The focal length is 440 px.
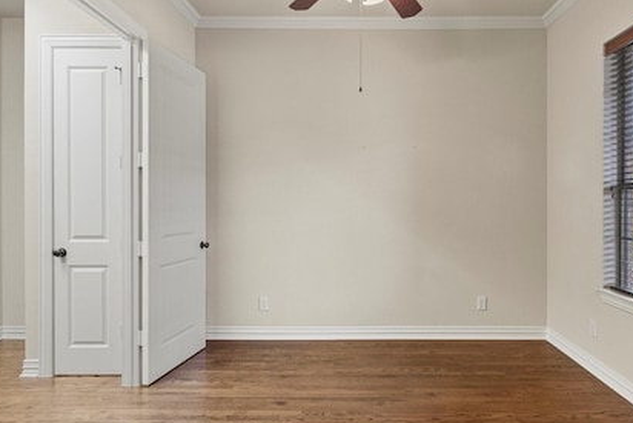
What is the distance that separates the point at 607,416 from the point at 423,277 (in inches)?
69.0

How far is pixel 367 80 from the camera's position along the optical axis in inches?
153

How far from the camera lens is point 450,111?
151 inches

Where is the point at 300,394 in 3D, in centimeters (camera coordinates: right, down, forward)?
(-9, 118, 286)

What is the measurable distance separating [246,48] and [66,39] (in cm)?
137

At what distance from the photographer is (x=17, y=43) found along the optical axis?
4259mm

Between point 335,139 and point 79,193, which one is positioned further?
point 335,139

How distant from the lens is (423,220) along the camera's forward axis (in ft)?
12.7

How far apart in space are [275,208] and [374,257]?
0.99 m

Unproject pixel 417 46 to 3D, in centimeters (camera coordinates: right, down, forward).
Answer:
(91, -147, 382)

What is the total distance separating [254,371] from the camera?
10.8 feet

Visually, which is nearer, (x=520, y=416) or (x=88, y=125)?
(x=520, y=416)

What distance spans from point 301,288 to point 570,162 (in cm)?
251

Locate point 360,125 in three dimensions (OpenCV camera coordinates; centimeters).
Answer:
(41, -78, 390)

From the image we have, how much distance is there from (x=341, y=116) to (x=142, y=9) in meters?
1.72

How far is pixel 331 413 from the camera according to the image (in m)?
2.59

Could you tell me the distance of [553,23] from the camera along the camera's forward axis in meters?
3.56

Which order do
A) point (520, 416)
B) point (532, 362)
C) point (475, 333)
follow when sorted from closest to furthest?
point (520, 416) < point (532, 362) < point (475, 333)

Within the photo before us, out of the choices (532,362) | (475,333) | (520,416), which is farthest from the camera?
(475,333)

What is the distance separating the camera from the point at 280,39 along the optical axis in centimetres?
395

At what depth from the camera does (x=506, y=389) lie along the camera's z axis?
280 cm

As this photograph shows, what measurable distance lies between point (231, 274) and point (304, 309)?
0.74m

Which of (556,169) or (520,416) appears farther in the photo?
(556,169)
